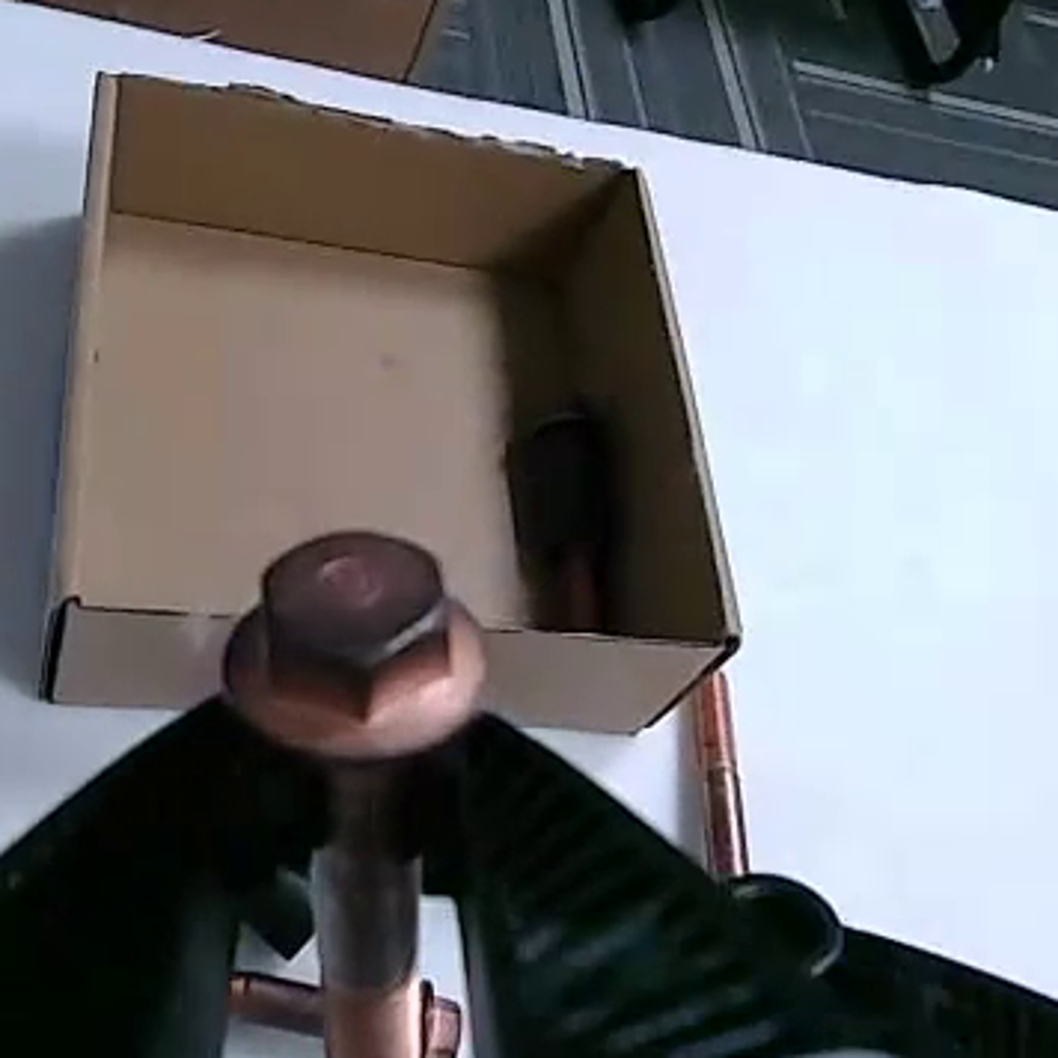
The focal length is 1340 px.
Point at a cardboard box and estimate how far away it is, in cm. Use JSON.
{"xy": [274, 387], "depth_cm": 37.0}
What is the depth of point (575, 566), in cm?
35.7
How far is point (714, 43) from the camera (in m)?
1.938
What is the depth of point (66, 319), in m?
0.365
